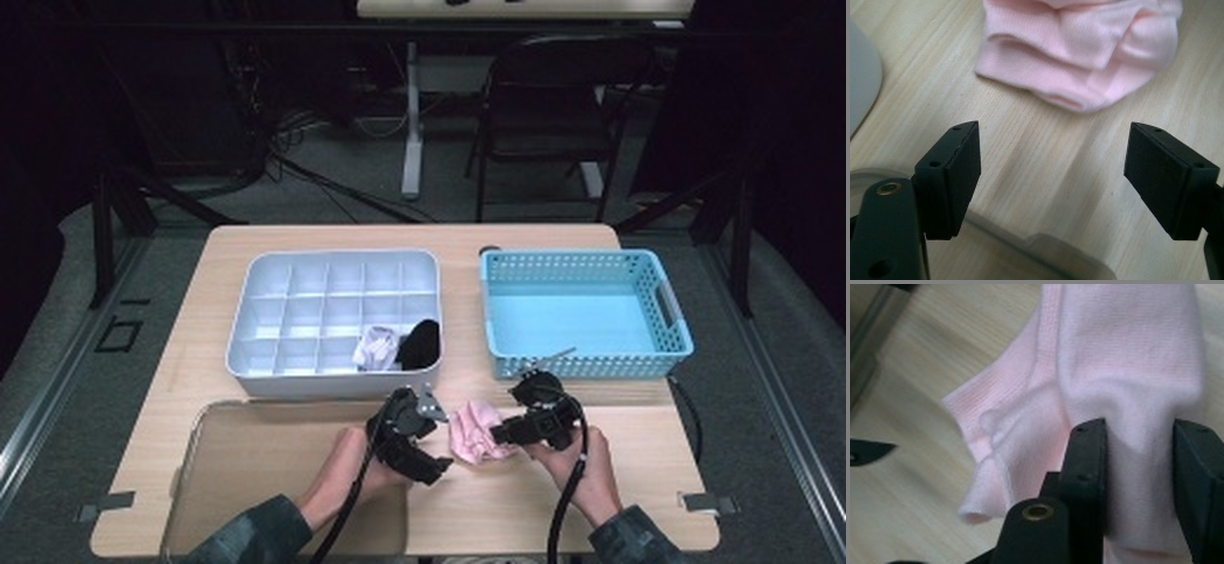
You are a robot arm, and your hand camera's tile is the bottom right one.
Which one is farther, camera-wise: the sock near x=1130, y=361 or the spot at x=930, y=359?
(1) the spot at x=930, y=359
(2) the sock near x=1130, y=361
1

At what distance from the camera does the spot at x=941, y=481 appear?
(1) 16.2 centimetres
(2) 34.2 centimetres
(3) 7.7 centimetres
1

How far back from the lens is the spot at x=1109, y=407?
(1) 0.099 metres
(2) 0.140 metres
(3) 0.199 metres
1

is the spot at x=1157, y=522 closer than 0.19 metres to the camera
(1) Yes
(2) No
1

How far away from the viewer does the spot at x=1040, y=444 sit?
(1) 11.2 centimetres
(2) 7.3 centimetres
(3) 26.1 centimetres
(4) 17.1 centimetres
1

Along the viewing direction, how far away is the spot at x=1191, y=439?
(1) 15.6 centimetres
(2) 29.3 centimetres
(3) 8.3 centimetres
3

